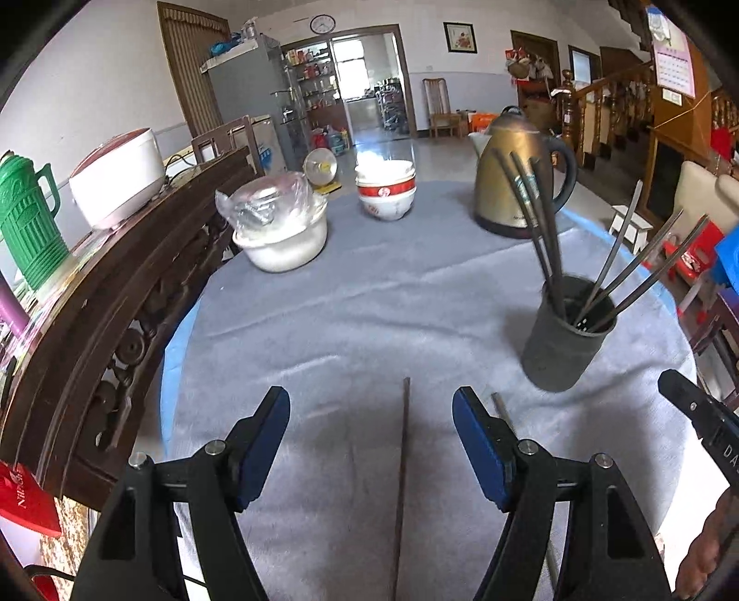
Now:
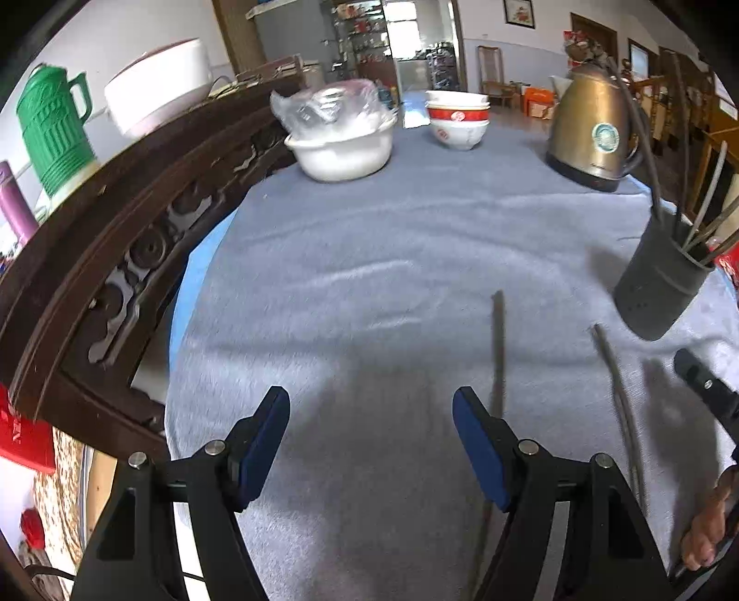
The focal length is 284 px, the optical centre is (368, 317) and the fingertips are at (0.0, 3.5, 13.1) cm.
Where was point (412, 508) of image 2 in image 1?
[348, 544]
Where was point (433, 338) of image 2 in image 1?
[354, 422]
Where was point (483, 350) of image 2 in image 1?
[393, 429]
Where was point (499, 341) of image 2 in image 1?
[404, 422]
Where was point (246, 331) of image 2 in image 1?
[221, 421]
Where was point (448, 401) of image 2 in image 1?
[366, 468]
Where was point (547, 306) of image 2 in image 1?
[453, 380]
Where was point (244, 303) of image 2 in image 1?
[215, 396]
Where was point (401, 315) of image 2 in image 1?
[332, 405]
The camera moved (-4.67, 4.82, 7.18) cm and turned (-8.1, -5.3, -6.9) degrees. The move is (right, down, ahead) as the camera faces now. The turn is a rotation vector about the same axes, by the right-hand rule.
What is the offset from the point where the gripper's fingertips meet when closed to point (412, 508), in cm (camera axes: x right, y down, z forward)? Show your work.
Match in image 1: (348, 544)
Lens distortion: too large to triangulate
Depth ≈ 13.9 cm
Right of the camera ≈ 2.6 cm
Down from the camera ≈ 11.3 cm
From the fingertips = (right, down, depth) - fingertips = (2.6, 11.3, 13.9) - (0.0, 3.5, 13.1) = (2.6, 7.8, 0.8) cm
Would the fingertips close on that exact spot? no
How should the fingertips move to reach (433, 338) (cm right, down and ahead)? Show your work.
Match in image 1: (354, 422)
Lens distortion: small
Corrected for the turn = (354, 422) rotated by (8.1, 5.3, 6.9) degrees = (371, 377)
Shift in x = 371 - 433 = -62 px
Pixels from centre = 371 - 368 = 3 px
Depth = (focal length × move right - pixels from centre × move ahead) / shift = (284 × (-4.67) - 3 × 7.18) / (-62) = (-1326.28 - 21.54) / (-62) = -1347.82 / (-62) = 21.7 cm
Right of the camera = (x - centre x) × depth / focal length = (433 - 368) × 21.7 / 284 = 5.0 cm
Down from the camera = (y - centre y) × depth / focal length = (338 - 317) × 21.7 / 284 = 1.6 cm
From the fingertips = (right, down, depth) - fingertips = (5.0, 1.6, 21.7) - (0.0, 3.5, 13.1) = (5.0, -1.9, 8.6) cm
Would the fingertips close on that exact spot? no
